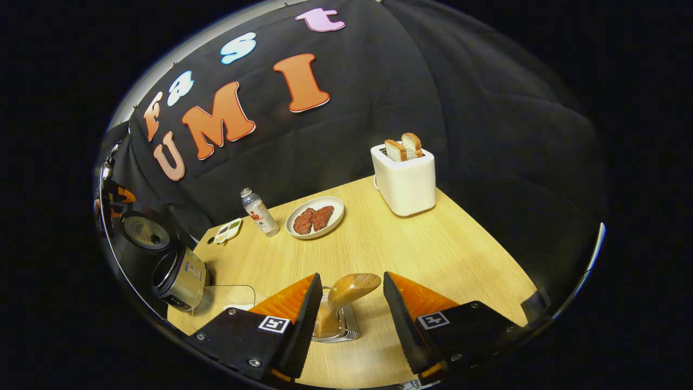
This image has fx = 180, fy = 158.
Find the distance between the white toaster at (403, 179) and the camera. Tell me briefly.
Its depth is about 0.374 metres.
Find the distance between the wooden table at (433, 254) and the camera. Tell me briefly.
Its depth is about 0.308 metres.
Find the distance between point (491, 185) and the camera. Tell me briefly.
Its depth is about 0.540 metres.
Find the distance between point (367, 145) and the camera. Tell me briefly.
Its depth is about 0.700 metres.
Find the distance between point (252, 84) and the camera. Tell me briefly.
Its depth is about 0.474 metres.
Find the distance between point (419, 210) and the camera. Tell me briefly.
Its depth is about 0.425 metres.
